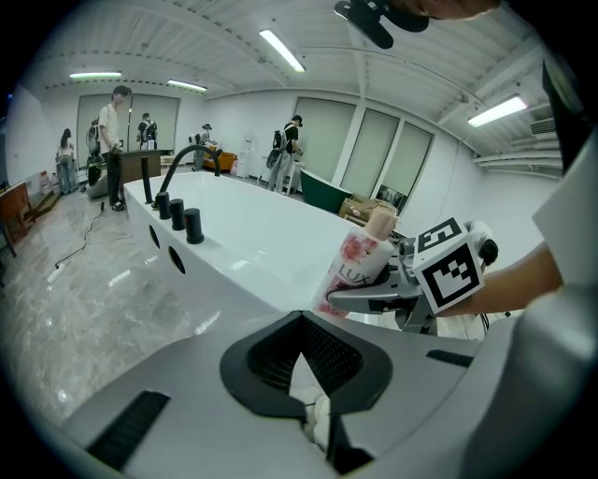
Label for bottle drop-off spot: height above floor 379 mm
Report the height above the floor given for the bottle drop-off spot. 379 mm
Range to the bottle at column 360, row 267? Its depth is about 16.5 centimeters.
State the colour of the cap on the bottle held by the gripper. The cap is a peachy beige colour.
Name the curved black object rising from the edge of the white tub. A faucet
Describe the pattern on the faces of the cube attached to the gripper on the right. Black and white square marker pattern
